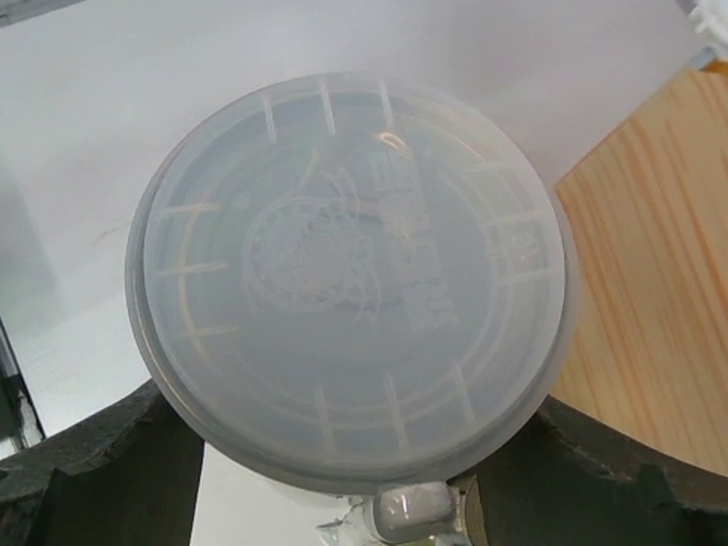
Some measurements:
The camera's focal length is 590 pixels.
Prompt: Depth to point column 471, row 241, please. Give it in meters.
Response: 0.092 m

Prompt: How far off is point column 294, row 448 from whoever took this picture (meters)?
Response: 0.080 m

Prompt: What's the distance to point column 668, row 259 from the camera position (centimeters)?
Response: 24.9 cm

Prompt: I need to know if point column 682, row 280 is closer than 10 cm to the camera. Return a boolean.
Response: false

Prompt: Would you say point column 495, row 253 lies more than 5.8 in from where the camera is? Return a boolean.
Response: false

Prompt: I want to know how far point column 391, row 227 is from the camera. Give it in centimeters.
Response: 9.1 cm

